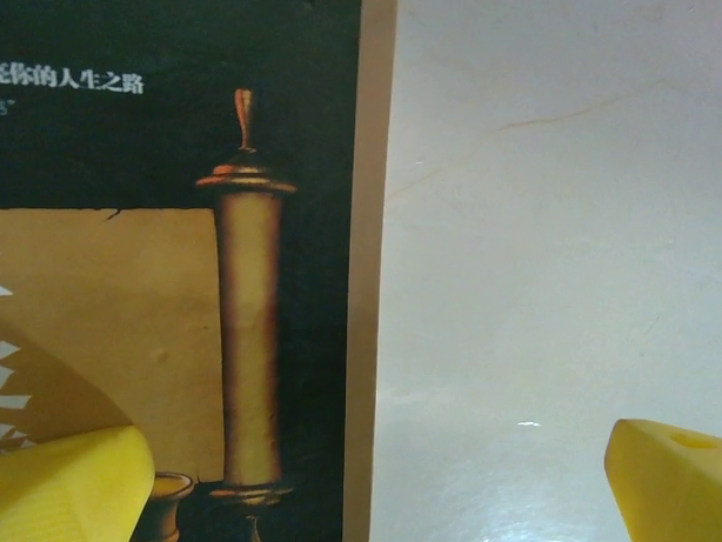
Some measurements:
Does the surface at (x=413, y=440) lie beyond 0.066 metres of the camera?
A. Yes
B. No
A

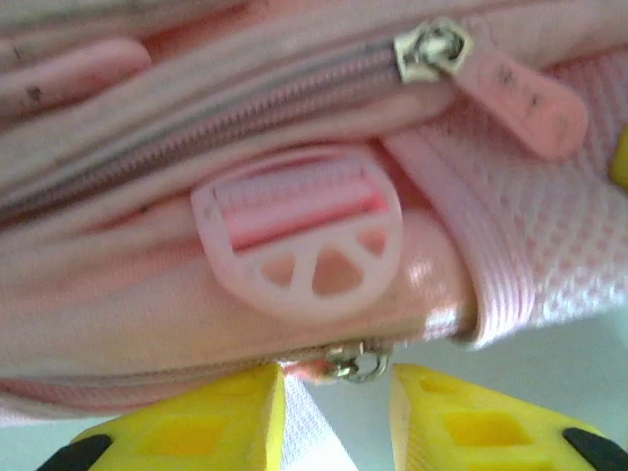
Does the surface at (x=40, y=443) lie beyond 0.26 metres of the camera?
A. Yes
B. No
B

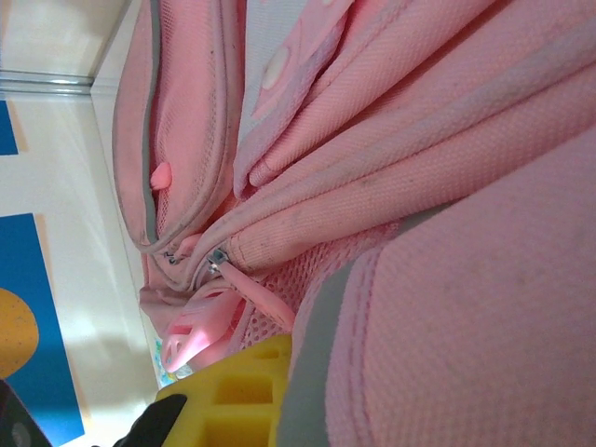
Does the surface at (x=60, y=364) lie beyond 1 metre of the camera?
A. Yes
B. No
B

